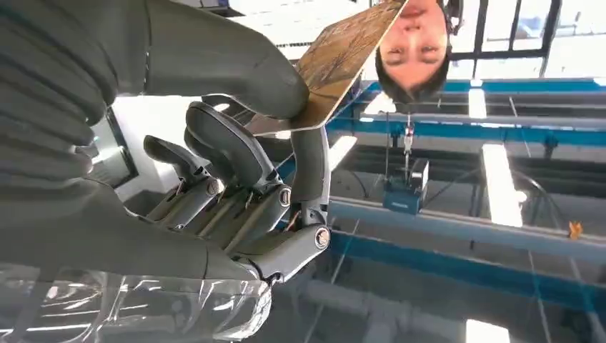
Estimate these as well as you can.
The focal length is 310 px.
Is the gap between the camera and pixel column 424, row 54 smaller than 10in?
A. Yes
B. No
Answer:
B
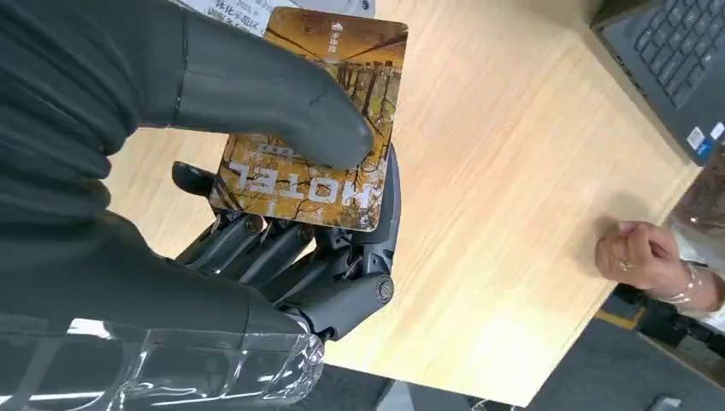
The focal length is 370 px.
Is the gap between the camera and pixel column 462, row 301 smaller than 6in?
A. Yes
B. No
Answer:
B
